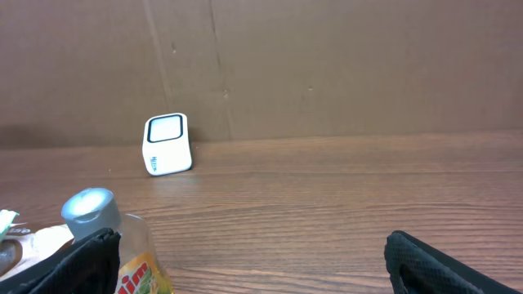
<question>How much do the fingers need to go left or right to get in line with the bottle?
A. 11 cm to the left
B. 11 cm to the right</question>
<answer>A.</answer>
